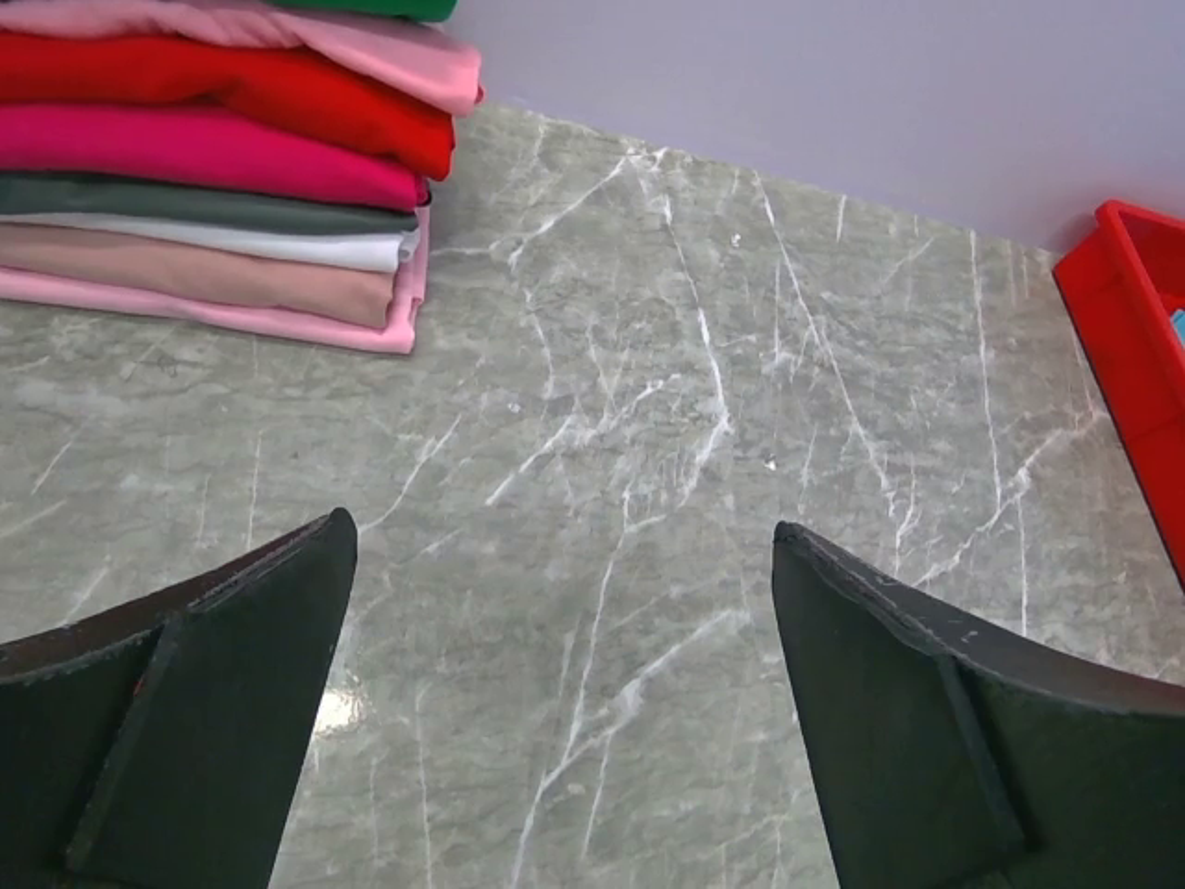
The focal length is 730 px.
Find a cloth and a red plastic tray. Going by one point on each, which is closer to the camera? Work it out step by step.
Cloth: pixel (191, 143), depth ≈ 33.1 cm
Red plastic tray: pixel (1121, 282), depth ≈ 63.7 cm
Depths: 33.1 < 63.7
Closer: cloth
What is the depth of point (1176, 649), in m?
0.54
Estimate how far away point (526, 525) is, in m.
0.41
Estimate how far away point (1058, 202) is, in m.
0.68
